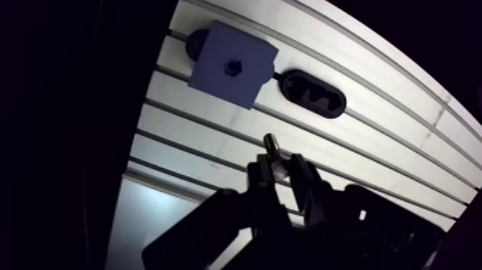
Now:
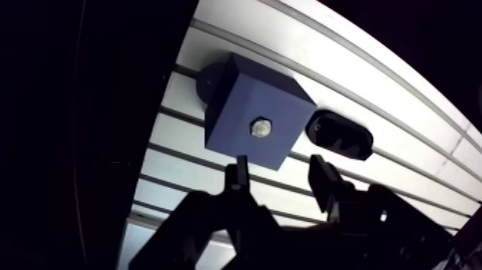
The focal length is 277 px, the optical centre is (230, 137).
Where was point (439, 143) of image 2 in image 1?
[419, 112]
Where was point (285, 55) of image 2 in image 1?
[259, 22]
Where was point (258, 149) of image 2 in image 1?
[228, 89]
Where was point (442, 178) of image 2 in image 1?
[428, 152]
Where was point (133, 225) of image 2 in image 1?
[127, 180]
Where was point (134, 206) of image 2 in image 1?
[130, 163]
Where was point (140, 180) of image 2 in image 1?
[136, 136]
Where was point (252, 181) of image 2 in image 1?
[235, 138]
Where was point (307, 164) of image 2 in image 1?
[286, 123]
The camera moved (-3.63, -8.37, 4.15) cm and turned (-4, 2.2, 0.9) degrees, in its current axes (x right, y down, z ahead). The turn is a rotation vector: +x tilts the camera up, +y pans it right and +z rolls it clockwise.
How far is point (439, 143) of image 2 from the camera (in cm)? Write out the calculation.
In image 1: (419, 112)
Lens distortion: too large to triangulate
Depth ≈ 35.5 cm
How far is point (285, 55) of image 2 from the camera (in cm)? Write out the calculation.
In image 1: (259, 22)
Lens distortion: too large to triangulate
Depth ≈ 27.3 cm
